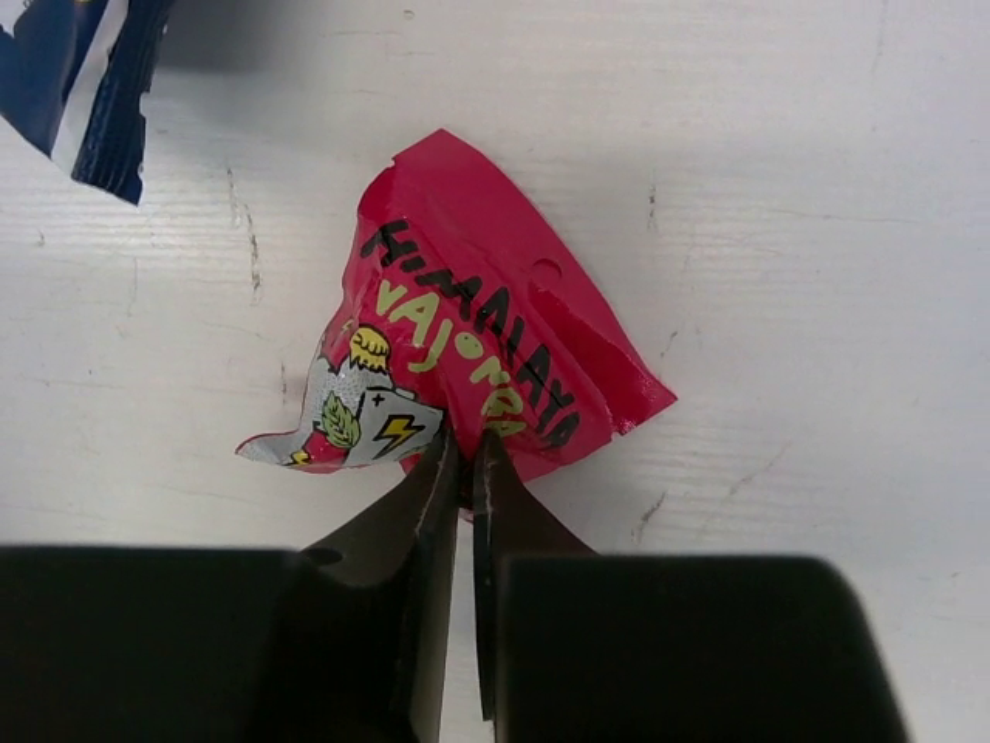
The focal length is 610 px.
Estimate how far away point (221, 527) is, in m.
0.184
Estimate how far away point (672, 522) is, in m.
0.160
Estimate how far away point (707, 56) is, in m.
0.137
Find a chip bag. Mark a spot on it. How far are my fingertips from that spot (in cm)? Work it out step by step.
Where the fingertips would meet: at (469, 448), depth ≈ 14.9 cm
Chip bag: at (472, 325), depth ≈ 13.3 cm
Forward = object depth − fingertip depth = 13.3 − 14.9 = -1.6 cm
Right of the fingertips ≈ 0.1 cm
Down from the fingertips ≈ -2.9 cm
Straight-line distance = √(forward² + right² + down²) = √((-1.6)² + 0.1² + (-2.9)²) = 3.3 cm
